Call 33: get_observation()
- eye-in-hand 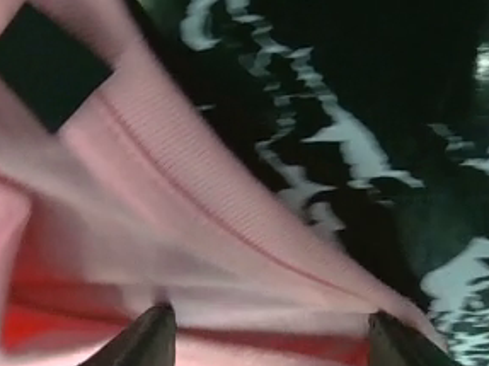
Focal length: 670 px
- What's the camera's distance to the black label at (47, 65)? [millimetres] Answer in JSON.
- {"value_mm": 114}
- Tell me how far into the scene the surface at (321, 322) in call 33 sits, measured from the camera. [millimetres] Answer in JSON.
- {"value_mm": 146}
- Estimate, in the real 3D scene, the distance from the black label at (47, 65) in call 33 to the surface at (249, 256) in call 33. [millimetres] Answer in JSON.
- {"value_mm": 52}
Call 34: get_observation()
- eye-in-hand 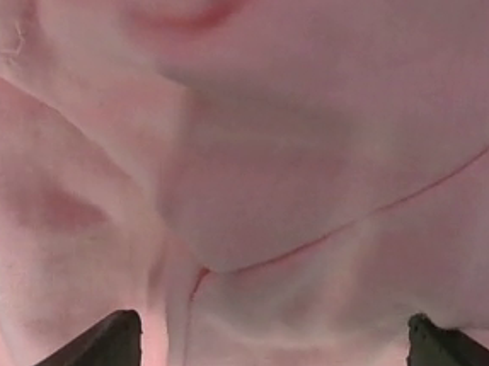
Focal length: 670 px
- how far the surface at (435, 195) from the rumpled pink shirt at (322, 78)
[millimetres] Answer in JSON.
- {"value_mm": 32}
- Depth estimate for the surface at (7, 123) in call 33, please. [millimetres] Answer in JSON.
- {"value_mm": 123}
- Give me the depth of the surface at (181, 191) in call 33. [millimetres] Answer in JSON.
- {"value_mm": 126}
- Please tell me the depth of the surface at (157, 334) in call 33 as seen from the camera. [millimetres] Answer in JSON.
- {"value_mm": 129}
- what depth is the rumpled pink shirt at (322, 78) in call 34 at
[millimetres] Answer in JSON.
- {"value_mm": 125}
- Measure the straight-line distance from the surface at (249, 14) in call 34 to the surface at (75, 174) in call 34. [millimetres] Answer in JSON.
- {"value_mm": 54}
